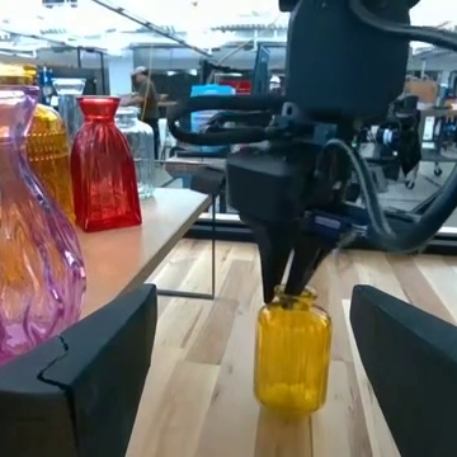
Question: Suppose the pink vase at 4,264 stays put and the yellow vase at 293,325 is blown away from it. Would the yellow vase at 293,325 drift to the right in the photo?
[1] yes
[2] no
Answer: [1] yes

Question: Which of the pink vase at 4,264 or the yellow vase at 293,325 would come nearer the other if slid rightward in the camera's view?
[1] the yellow vase
[2] the pink vase
Answer: [2] the pink vase

